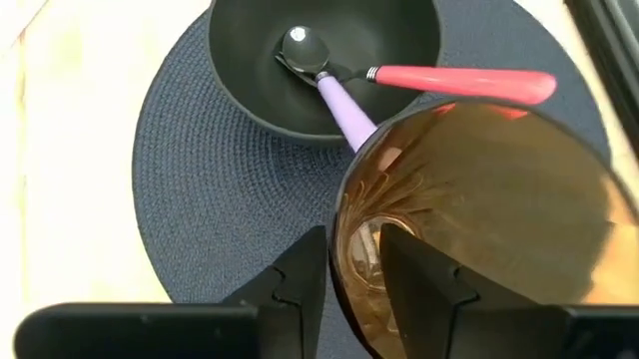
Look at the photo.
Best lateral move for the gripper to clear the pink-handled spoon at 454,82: left.
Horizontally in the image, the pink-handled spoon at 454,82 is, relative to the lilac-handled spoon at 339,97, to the right.
